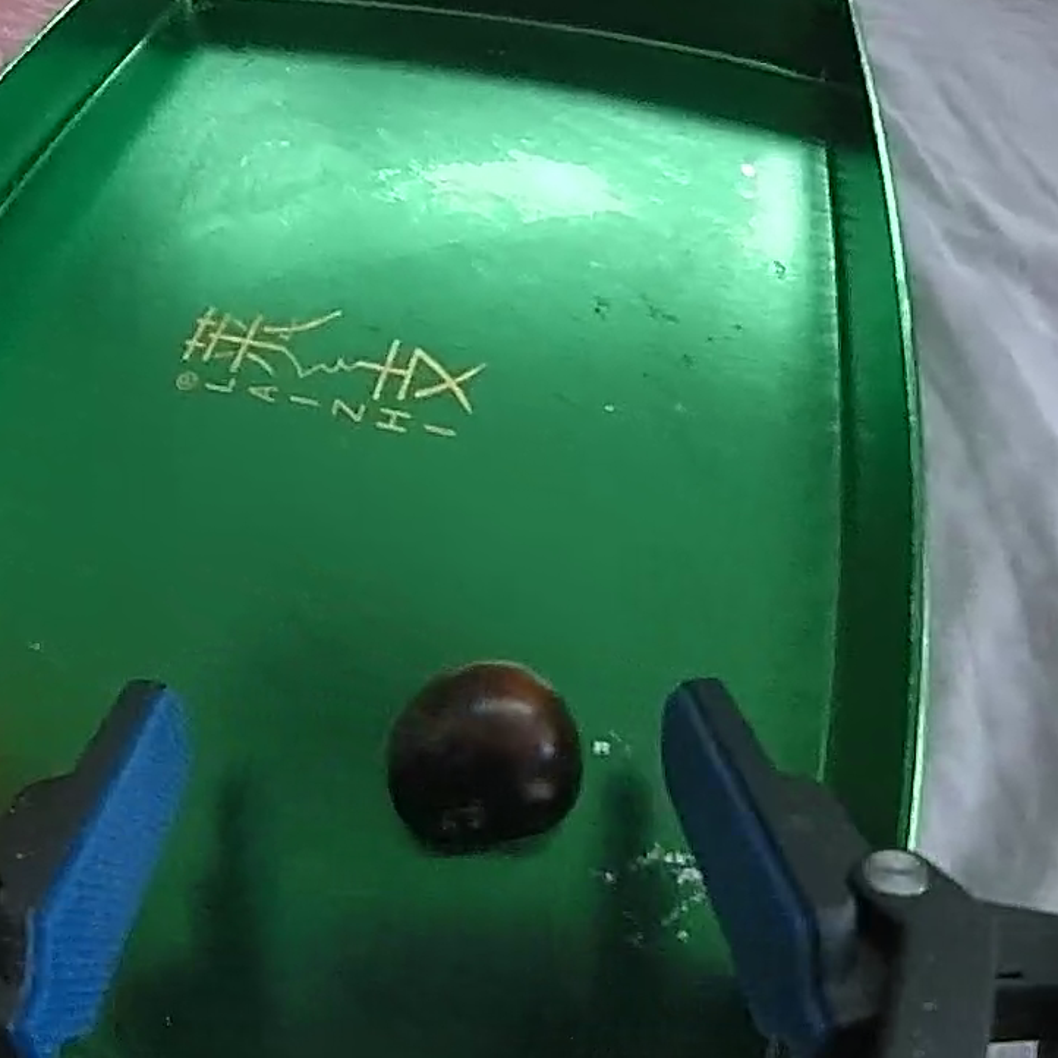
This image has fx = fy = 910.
Is the small dark fruit @ 487,742 more than 6 cm wide, edge to edge?

no

Let me know the depth of the green tray. Answer in centimetres. Digits only.

19.1

